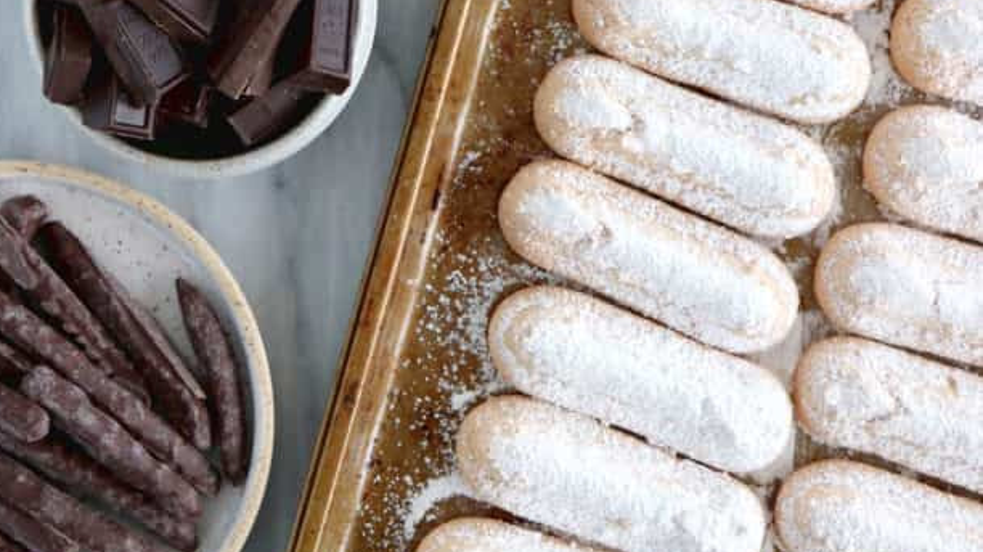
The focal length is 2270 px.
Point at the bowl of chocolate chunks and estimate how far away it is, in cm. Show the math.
Location: (203, 4)
Edge pixels: (28, 0), (376, 7)
Apparent size = sqrt((376 - 28)^2 + (7 - 0)^2) = 348 px
Real size ≈ 10.8 cm
Distance = focal length * real size / apparent size = 2270 * 10.8 / 348 = 70.4 cm
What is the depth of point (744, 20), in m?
0.757
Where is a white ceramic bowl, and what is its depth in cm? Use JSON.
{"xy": [362, 16], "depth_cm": 71.8}
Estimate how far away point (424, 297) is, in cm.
76.3
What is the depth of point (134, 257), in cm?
75.9
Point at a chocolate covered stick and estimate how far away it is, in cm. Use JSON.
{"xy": [53, 350], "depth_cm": 73.0}
